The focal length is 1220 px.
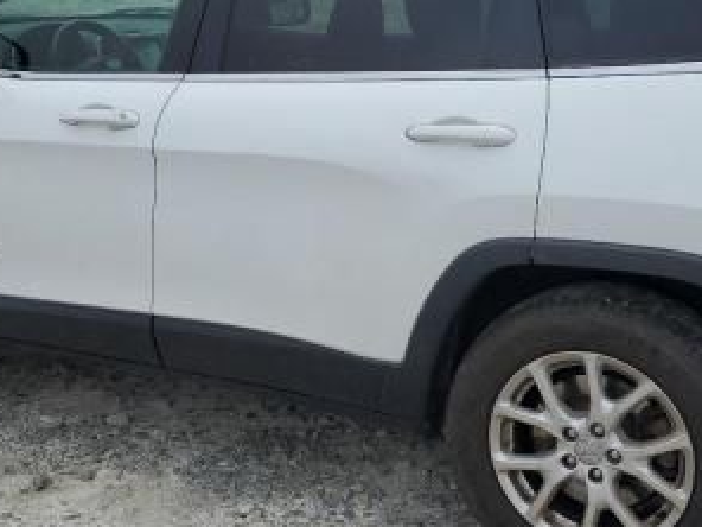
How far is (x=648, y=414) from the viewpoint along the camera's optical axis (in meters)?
2.95

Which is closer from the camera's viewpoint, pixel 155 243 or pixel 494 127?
pixel 494 127

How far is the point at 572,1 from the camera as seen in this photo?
9.72ft

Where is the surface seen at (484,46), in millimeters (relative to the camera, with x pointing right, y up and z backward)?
(333, 537, -3031)

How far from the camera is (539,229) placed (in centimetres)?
287

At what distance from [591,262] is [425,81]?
0.63 m

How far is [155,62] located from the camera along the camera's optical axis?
3.51 m

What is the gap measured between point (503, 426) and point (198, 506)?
104cm

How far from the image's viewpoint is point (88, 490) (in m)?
3.71

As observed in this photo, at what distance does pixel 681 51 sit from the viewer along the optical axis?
9.20 feet

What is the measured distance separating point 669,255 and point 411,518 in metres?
1.22

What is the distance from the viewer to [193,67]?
343cm

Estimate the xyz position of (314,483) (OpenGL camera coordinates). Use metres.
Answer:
(-0.11, -0.67, -3.73)

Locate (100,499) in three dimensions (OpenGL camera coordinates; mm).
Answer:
(-747, -706, -3650)

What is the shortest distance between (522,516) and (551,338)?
1.63ft

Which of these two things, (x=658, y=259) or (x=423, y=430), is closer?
(x=658, y=259)

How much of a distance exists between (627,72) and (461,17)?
48 centimetres

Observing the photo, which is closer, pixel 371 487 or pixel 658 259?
pixel 658 259

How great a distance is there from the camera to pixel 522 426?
3.09 meters

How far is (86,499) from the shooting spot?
12.0 feet

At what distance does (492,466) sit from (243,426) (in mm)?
1253
